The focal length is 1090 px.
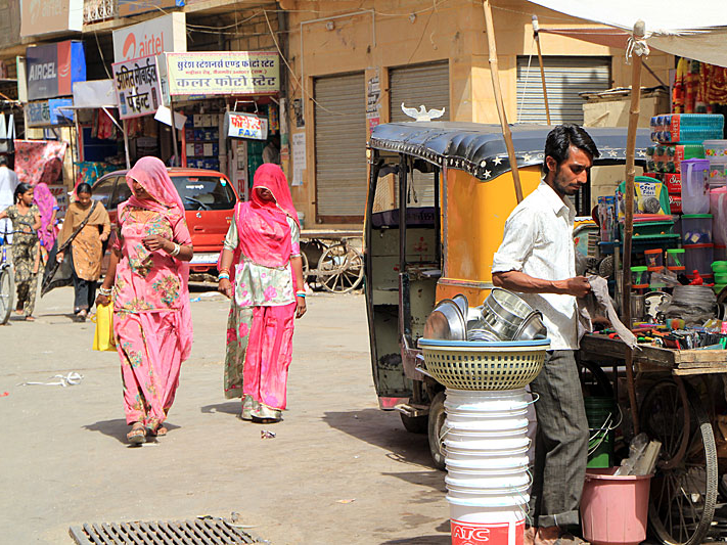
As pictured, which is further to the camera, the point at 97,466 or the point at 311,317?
the point at 311,317

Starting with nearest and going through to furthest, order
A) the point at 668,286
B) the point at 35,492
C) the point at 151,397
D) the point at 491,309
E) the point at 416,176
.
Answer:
the point at 491,309 → the point at 668,286 → the point at 35,492 → the point at 151,397 → the point at 416,176

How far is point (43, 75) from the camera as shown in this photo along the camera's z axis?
29227mm

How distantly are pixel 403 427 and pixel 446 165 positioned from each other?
94.1 inches

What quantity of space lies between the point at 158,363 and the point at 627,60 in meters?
4.09

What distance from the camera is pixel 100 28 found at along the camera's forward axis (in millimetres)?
26298

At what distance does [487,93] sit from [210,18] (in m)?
8.40

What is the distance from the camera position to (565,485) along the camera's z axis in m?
4.53

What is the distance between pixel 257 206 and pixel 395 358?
5.49ft

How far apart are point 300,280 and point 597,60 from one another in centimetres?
1149

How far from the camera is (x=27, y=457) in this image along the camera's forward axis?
7069 mm

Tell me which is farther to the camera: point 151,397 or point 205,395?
point 205,395

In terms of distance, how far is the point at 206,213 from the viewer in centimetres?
1729

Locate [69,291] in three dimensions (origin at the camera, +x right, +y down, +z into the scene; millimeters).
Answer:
(-5209, 344, 19302)

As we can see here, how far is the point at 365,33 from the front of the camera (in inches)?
765

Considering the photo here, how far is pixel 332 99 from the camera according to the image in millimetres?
20444

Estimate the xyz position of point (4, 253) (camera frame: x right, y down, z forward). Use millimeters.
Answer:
(-4816, -261, 14650)

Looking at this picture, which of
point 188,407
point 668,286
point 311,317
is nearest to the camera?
point 668,286

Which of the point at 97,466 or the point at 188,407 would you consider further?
the point at 188,407

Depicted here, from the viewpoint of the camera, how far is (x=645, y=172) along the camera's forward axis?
6.04 metres

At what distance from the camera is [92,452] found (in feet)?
23.6

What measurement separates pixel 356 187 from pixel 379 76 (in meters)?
2.15

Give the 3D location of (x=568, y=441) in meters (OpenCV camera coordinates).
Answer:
(0.85, 0.70, 4.53)
